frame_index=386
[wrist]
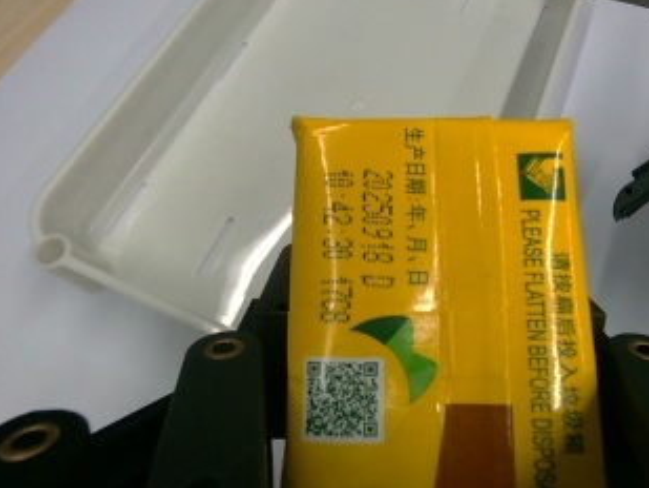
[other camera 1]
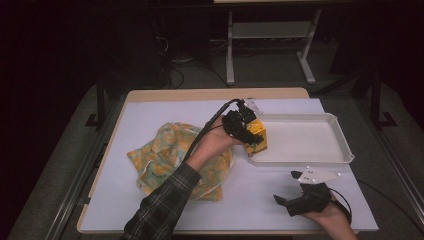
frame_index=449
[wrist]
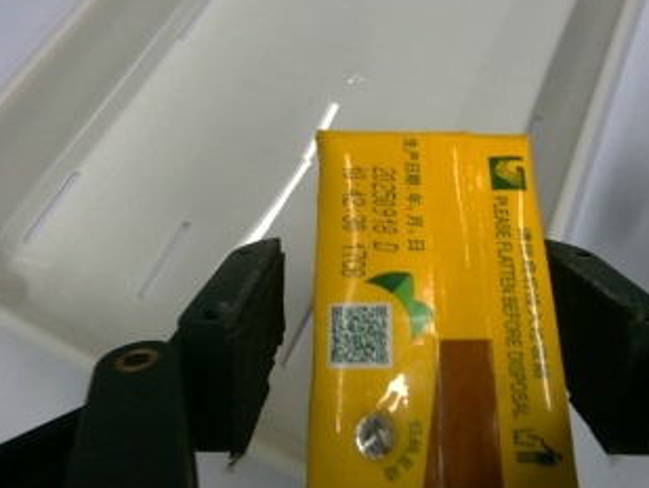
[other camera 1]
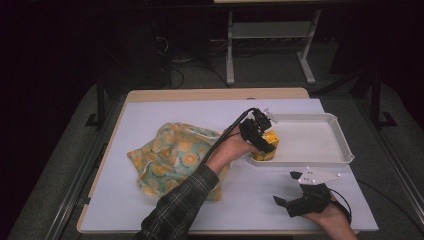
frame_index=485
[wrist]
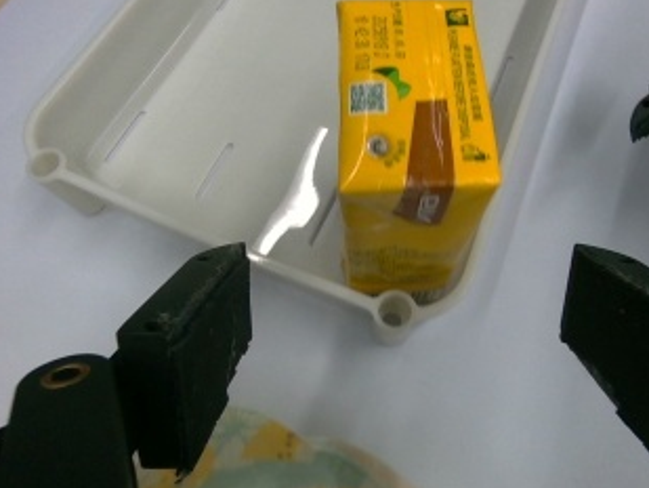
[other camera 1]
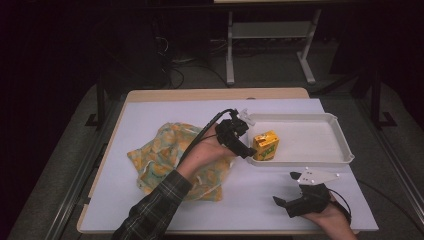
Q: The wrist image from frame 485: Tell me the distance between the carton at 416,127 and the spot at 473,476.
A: 0.147 metres
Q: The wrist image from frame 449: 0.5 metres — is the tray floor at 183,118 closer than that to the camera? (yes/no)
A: yes
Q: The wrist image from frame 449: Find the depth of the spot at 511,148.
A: 0.082 metres
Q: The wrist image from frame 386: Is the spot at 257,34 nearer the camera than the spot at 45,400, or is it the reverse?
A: the spot at 45,400
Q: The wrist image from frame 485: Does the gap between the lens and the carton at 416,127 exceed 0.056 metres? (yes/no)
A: yes
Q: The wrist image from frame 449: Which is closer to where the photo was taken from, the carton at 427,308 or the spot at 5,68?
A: the carton at 427,308
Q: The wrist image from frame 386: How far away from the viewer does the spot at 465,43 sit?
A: 0.295 metres
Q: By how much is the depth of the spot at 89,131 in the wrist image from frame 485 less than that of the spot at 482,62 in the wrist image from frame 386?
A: 0.039 metres
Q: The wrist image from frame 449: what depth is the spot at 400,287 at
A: 0.074 metres
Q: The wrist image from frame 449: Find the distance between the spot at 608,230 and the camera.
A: 0.188 metres
